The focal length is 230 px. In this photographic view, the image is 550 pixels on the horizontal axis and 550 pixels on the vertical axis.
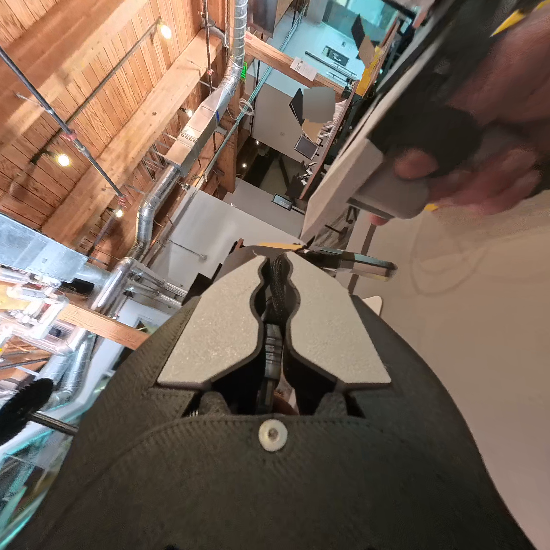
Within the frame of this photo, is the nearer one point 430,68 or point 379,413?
point 379,413

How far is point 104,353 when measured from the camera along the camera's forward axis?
363.6 centimetres

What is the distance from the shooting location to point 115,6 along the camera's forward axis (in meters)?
2.068

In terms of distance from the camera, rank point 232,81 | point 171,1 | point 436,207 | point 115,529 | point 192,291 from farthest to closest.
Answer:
point 232,81 > point 171,1 > point 192,291 > point 436,207 > point 115,529

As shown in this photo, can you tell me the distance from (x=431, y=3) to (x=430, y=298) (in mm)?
356

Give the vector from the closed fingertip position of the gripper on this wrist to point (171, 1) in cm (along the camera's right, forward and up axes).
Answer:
(-134.6, 285.6, 353.9)

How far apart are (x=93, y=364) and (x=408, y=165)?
4725 mm

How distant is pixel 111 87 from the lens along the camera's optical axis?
9.079 feet

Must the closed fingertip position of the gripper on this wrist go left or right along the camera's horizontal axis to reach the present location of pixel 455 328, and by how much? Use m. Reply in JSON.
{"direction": "right", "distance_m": 0.245}

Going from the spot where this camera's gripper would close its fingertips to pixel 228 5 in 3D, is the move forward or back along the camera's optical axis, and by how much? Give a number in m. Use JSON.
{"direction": "forward", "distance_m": 3.061}

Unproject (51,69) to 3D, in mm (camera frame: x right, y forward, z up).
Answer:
(-1783, 1838, 1637)

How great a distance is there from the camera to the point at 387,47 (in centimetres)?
273.3

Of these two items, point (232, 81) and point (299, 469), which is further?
point (232, 81)

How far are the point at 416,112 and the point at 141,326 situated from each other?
4.745 m

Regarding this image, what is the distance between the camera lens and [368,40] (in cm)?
283.2

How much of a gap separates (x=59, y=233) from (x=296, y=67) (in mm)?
4291

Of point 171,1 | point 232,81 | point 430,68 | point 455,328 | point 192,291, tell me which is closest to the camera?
point 430,68

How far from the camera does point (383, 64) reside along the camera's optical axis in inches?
115.48

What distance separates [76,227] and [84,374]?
204.7 cm

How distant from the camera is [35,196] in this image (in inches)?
99.09

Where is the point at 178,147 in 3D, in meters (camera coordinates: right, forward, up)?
(-1.460, 3.485, 1.932)

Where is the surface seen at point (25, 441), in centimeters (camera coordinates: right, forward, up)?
(-273.4, 253.0, -182.9)

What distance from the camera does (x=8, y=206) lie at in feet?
7.582

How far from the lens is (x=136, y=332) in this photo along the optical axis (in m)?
2.630

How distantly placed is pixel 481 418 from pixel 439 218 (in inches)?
13.73

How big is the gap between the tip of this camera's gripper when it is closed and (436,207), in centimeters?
47.5

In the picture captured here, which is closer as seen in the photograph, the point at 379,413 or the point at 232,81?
the point at 379,413
